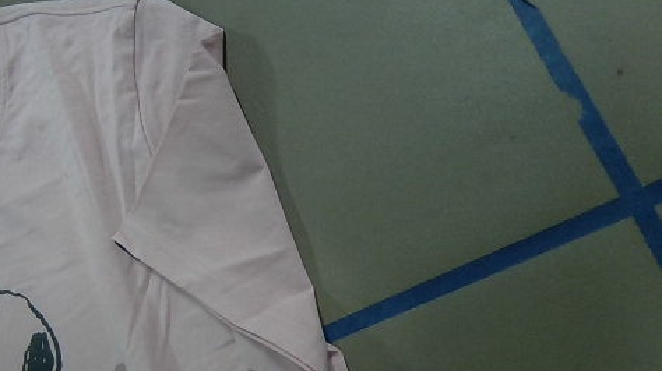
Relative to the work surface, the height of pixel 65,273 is 0.00 m.
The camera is 0.34 m above the work surface.
